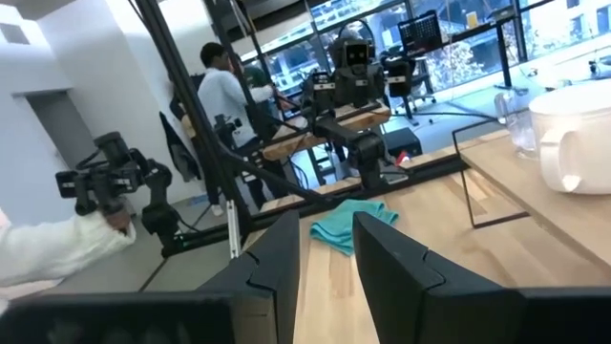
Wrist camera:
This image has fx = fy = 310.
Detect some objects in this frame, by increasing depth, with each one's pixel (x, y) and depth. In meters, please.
- white mug: [572, 125], 0.265 m
- clear plastic cup: [519, 126], 0.406 m
- teal cloth: [335, 229], 0.680 m
- black computer monitor: [420, 35], 3.987 m
- yellow cup: [472, 18], 4.014 m
- black jacket: [182, 160], 4.245 m

